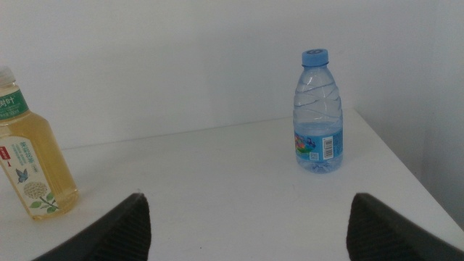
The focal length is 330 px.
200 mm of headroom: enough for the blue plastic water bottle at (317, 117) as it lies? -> yes
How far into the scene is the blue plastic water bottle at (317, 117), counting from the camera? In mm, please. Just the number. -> 414
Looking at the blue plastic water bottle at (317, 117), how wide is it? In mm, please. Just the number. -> 60
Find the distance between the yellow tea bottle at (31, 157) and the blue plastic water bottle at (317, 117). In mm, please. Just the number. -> 368
